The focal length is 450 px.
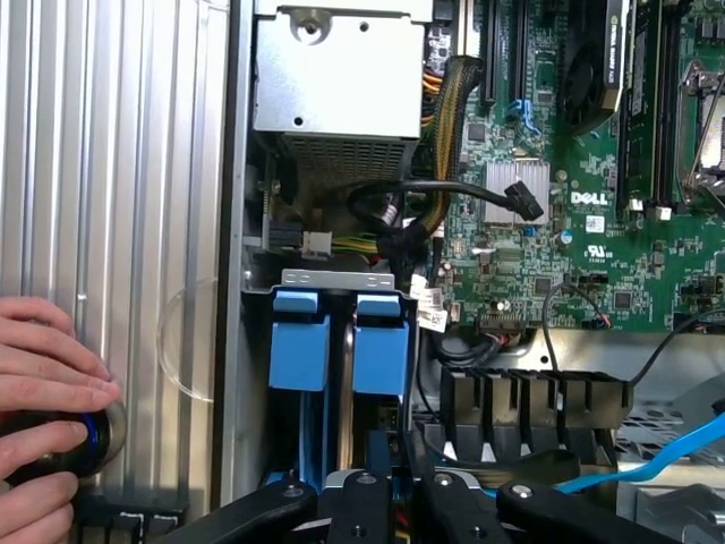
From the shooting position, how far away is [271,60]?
0.545ft

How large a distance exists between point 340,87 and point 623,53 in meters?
0.18

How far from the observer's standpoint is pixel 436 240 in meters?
0.26

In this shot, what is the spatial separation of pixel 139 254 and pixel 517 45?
314 mm

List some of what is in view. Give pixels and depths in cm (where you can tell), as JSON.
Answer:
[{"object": "blue cable", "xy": [668, 453]}, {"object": "round black button", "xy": [94, 435], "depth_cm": 30.6}, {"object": "disk", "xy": [381, 351], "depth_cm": 17.7}]

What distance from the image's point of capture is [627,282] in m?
0.32

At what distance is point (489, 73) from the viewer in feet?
1.01

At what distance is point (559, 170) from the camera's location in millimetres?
317

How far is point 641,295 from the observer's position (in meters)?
0.32

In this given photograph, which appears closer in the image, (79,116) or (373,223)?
(373,223)

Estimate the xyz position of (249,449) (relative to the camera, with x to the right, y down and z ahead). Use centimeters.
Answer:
(-5.0, 7.7, 19.8)

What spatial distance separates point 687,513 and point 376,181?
21.4 centimetres

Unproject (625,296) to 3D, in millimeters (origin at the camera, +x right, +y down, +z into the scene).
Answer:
(190, 14, 318)

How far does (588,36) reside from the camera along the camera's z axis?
265mm

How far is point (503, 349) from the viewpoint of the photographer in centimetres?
32.9

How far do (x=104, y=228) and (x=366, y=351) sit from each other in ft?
0.86

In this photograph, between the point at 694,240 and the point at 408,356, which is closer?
the point at 408,356

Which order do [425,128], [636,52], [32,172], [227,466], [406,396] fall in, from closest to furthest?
[227,466] < [406,396] < [425,128] < [636,52] < [32,172]
